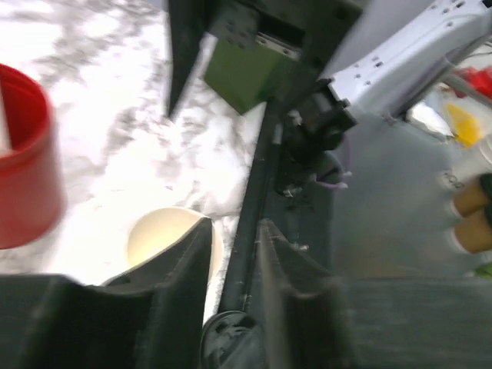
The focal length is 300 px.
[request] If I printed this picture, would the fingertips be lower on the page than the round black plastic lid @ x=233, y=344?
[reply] No.
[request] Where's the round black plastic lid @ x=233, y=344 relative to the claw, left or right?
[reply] Hmm, left.
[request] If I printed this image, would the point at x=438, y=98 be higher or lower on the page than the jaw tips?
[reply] The point at x=438, y=98 is higher in the image.
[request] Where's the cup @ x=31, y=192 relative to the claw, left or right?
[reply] Hmm, left.
